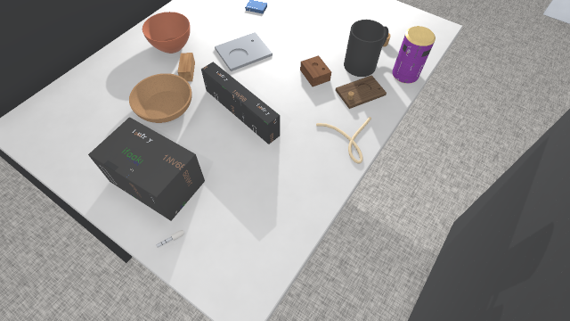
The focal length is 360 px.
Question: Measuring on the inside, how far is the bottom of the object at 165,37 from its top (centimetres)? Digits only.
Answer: 5.8

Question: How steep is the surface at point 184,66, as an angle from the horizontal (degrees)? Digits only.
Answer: 0

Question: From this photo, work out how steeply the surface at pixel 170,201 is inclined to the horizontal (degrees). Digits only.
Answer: 90

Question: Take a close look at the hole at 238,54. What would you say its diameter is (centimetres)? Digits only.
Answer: 4.8

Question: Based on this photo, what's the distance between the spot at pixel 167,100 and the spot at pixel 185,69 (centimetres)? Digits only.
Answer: 8.8

